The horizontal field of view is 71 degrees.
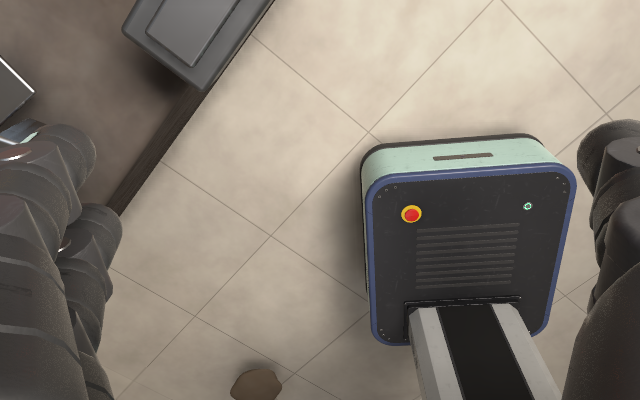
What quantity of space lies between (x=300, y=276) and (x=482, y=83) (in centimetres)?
80.9

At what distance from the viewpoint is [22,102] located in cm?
44.1

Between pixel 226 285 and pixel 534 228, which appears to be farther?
pixel 226 285

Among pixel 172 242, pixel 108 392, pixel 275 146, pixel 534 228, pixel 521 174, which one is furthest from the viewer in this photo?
pixel 172 242

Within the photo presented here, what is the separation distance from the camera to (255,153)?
50.05 inches

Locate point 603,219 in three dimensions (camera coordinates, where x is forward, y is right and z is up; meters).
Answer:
(0.106, 0.067, -0.005)

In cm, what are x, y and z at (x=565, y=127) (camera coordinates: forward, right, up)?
(121.6, 67.0, 19.8)

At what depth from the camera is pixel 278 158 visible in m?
1.28

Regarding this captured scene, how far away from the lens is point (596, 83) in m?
1.16

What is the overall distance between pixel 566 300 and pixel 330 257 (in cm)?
82.0

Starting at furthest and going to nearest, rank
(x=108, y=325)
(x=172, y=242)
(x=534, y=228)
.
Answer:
(x=108, y=325) → (x=172, y=242) → (x=534, y=228)

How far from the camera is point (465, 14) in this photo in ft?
3.55

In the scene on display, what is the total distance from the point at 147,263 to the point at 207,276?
0.20m

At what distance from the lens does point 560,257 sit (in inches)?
43.76

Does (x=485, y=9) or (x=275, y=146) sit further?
(x=275, y=146)

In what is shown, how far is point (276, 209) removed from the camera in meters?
1.36

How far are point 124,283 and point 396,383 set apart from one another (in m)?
1.07

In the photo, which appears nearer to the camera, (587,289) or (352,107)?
(352,107)

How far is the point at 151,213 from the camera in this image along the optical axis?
1376 millimetres

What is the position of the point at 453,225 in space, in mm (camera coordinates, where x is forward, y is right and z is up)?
(1071, 321, -61)

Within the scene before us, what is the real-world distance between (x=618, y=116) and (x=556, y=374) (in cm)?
101.8

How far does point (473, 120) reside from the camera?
1.21 meters

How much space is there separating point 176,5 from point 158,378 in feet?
5.66
